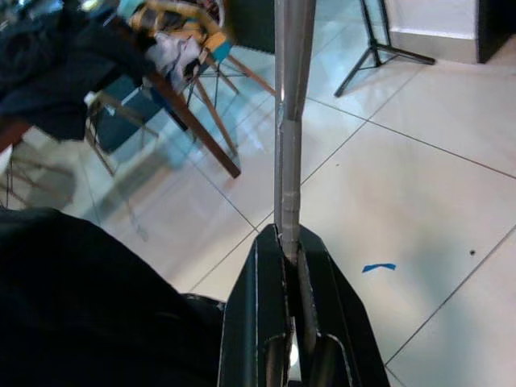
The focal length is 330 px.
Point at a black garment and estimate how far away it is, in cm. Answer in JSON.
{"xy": [49, 101], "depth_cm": 87.6}
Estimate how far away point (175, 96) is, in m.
1.13
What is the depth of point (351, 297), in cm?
7.6
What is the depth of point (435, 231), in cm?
82.5
